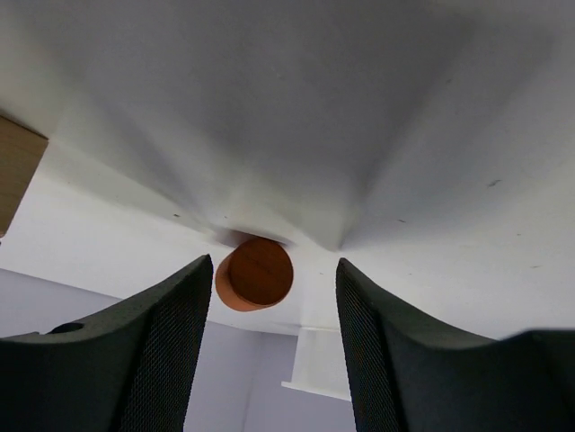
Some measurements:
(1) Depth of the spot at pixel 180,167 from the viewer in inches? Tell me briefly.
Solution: The range from the camera to the spot at pixel 180,167 is 4.1 in.
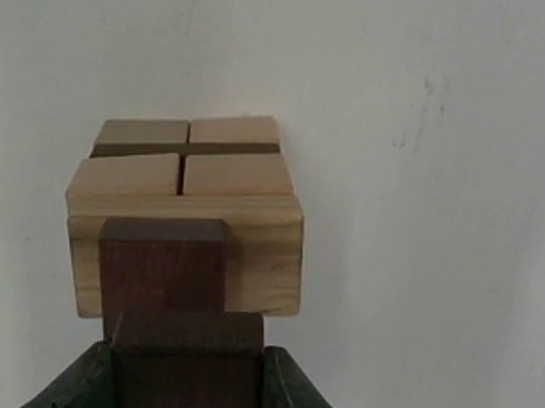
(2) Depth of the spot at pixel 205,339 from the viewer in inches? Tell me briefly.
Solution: The range from the camera to the spot at pixel 205,339 is 5.4 in.
